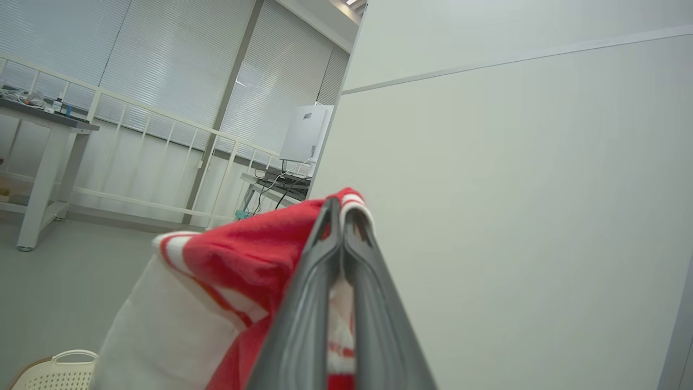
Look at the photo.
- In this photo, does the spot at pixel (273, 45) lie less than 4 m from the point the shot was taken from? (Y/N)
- Y
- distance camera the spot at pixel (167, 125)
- 2.42 m
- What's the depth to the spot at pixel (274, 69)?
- 2.60 m
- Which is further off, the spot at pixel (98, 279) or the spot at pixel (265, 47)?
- The spot at pixel (265, 47)
